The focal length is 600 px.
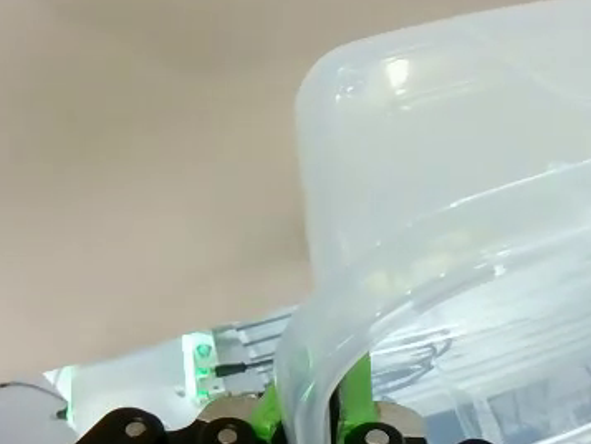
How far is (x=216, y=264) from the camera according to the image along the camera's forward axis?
0.411 meters

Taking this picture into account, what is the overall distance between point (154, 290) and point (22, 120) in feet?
0.516

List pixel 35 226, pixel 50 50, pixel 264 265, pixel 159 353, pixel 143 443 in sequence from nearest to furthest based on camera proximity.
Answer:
pixel 143 443, pixel 50 50, pixel 35 226, pixel 264 265, pixel 159 353

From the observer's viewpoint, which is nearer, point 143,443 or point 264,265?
point 143,443

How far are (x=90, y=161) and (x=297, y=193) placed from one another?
0.131 metres

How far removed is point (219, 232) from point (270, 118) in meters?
0.090

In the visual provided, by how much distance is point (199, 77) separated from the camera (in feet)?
1.057

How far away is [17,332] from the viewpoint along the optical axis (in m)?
0.425

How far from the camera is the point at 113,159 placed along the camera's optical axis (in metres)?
0.347

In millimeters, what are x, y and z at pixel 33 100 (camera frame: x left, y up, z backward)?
(148, 69, -313)

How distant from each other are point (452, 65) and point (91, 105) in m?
0.203

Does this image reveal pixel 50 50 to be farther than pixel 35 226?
No

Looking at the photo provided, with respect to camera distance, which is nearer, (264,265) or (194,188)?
(194,188)

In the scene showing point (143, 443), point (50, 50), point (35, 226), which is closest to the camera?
point (143, 443)

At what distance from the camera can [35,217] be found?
0.363 m

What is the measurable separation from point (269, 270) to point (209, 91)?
0.145 metres

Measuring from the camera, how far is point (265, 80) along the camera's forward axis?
33.0 cm

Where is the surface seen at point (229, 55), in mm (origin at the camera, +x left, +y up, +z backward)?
(36, 91, -317)

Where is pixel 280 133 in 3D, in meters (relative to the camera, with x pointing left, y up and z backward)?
(0.009, 0.052, -0.353)

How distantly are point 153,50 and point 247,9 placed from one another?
55mm

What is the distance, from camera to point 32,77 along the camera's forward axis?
0.304 metres

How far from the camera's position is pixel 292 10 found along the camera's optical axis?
306mm

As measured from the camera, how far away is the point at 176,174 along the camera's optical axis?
0.360m
